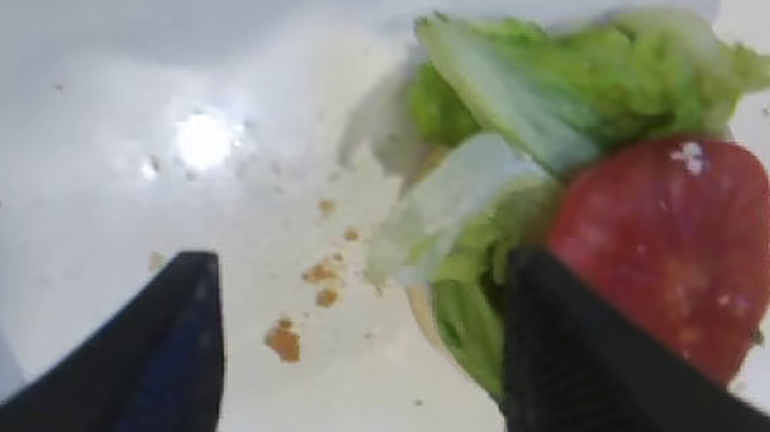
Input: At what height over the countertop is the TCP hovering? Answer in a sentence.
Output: The tool tip's height over the countertop is 8 centimeters.
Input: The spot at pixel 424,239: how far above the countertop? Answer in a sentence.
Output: Relative to the countertop, the height of the spot at pixel 424,239 is 3 centimeters.
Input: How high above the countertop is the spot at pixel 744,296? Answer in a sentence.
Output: The spot at pixel 744,296 is 4 centimeters above the countertop.
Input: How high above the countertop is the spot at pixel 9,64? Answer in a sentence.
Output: Relative to the countertop, the height of the spot at pixel 9,64 is 0 centimeters.
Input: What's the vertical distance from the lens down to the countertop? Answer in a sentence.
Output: The camera is 19 centimeters above the countertop.
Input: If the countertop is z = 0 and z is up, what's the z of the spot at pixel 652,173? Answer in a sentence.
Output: Relative to the countertop, the height of the spot at pixel 652,173 is 4 centimeters.
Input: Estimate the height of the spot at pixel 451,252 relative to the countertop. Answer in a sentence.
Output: Measured up from the countertop, the spot at pixel 451,252 is at 3 centimeters.
